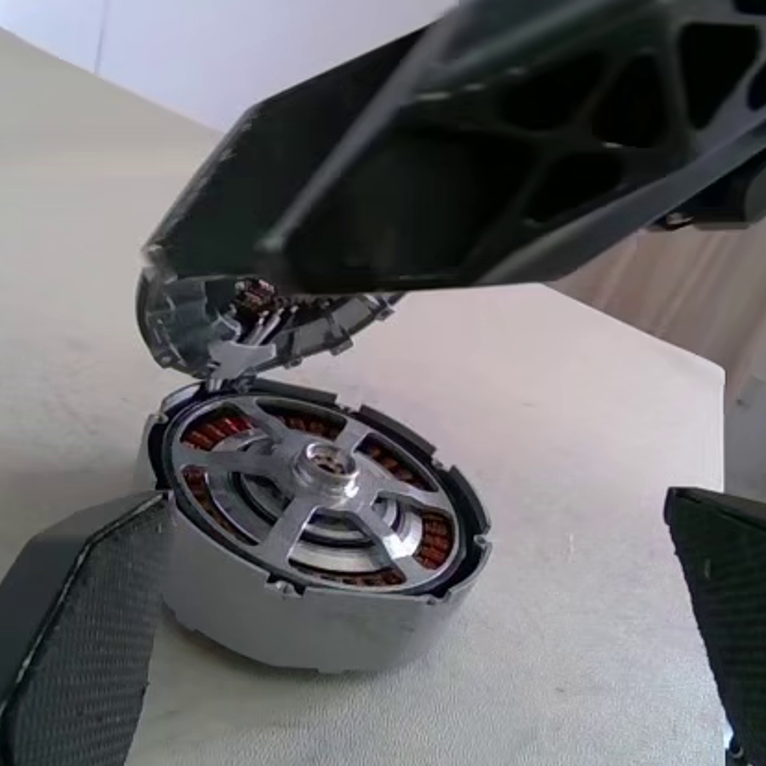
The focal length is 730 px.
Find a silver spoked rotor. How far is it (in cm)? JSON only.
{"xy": [313, 491], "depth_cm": 18.4}
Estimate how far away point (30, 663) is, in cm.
6.0
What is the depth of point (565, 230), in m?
0.074
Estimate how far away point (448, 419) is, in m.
0.329
